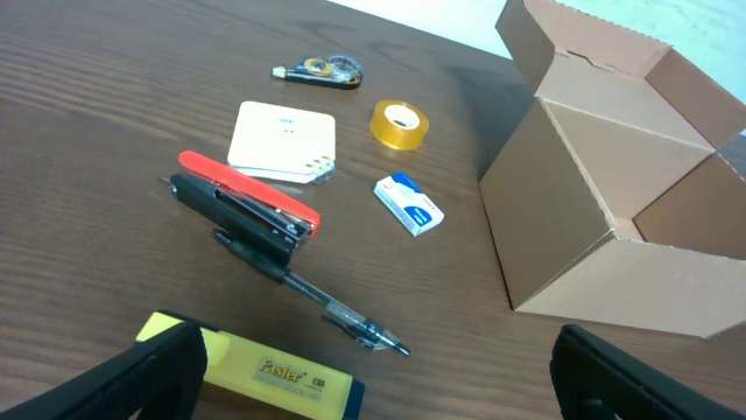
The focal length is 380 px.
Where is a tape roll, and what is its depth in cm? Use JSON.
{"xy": [400, 124], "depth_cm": 36.0}
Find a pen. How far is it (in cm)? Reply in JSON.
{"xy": [358, 326], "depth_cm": 22.8}
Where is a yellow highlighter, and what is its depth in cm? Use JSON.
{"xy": [286, 380], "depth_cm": 19.1}
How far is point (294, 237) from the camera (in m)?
0.243
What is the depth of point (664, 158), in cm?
34.3
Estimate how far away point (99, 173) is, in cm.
24.9
